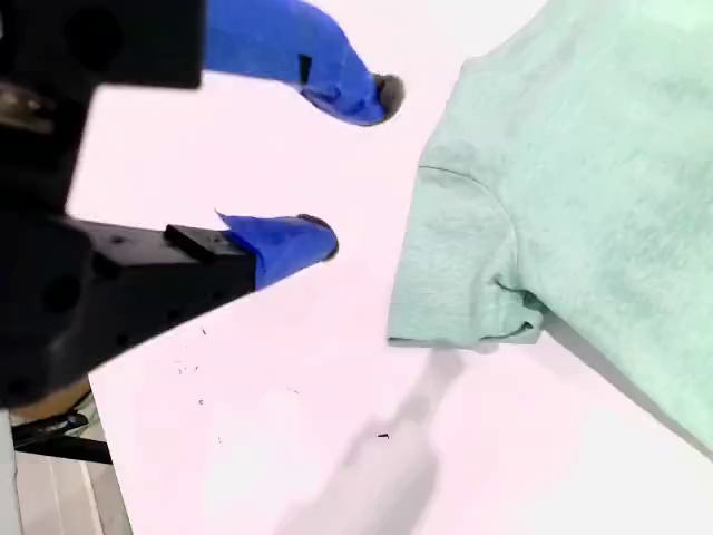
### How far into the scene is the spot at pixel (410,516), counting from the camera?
15.1 cm

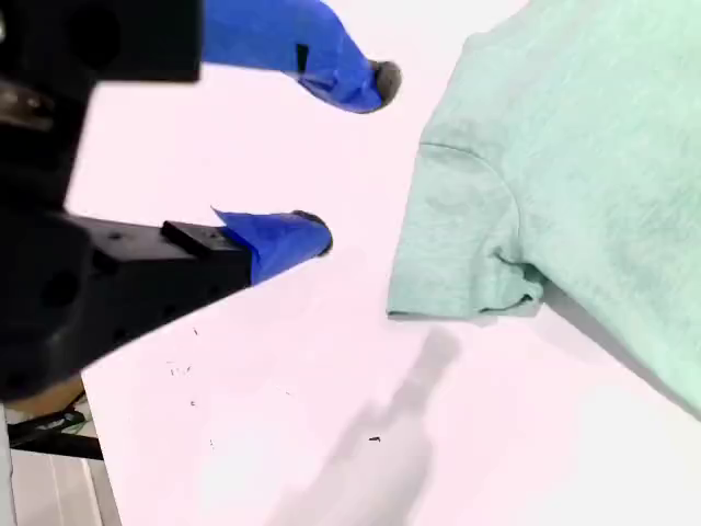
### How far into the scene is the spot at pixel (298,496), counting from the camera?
17.5 cm

